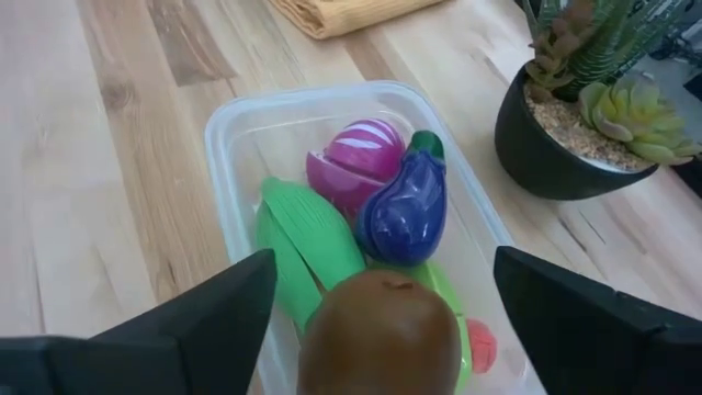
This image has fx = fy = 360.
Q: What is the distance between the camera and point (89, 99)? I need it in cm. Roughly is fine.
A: 22
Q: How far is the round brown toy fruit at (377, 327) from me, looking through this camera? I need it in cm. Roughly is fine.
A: 10
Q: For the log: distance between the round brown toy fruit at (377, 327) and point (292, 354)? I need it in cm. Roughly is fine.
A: 10
